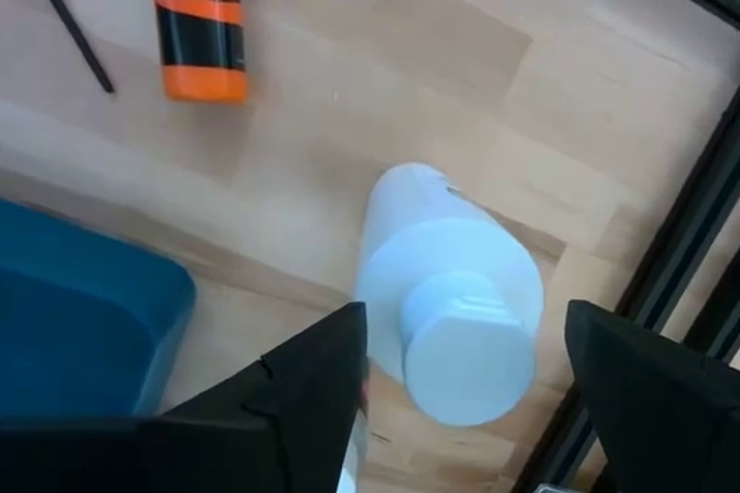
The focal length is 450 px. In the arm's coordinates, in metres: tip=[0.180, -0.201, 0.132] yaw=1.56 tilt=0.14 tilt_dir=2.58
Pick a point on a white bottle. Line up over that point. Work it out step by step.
White bottle: at (451, 293)
Going straight down, the gripper lands at: (478, 322)
Error right in the picture ~ -0.007 m
Error up in the picture ~ 0.011 m
Picture right, in the arm's axes = (cos(yaw), sin(yaw)) = (cos(1.56), sin(1.56)) = (0.011, 1.000)
Picture up, in the arm's axes = (-sin(yaw), cos(yaw)) = (-1.000, 0.011)
Move = error right * picture right + error up * picture up = -0.007 * (0.011, 1.000) + 0.011 * (-1.000, 0.011) = (-0.011, -0.007) m
New position = tip + move = (0.180, -0.201) + (-0.011, -0.007) = (0.169, -0.208) m
Distance to move = sqrt((-0.011)**2 + (-0.007)**2) = 0.013 m
Already lined up (within 0.02 m)? 0.013 < 0.02, so yes
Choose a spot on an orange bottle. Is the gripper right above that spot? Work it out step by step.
Orange bottle: at (200, 22)
Going straight down, the gripper lands at: (478, 322)
Error right in the picture ~ -0.099 m
Error up in the picture ~ 0.089 m
Picture right, in the arm's axes = (cos(yaw), sin(yaw)) = (cos(1.56), sin(1.56)) = (0.011, 1.000)
Picture up, in the arm's axes = (-sin(yaw), cos(yaw)) = (-1.000, 0.011)
Move = error right * picture right + error up * picture up = -0.099 * (0.011, 1.000) + 0.089 * (-1.000, 0.011) = (-0.090, -0.098) m
New position = tip + move = (0.180, -0.201) + (-0.090, -0.098) = (0.090, -0.299) m
Distance to move = sqrt((-0.090)**2 + (-0.098)**2) = 0.133 m
Lined up (within 0.02 m)? 0.133 >= 0.02, so no
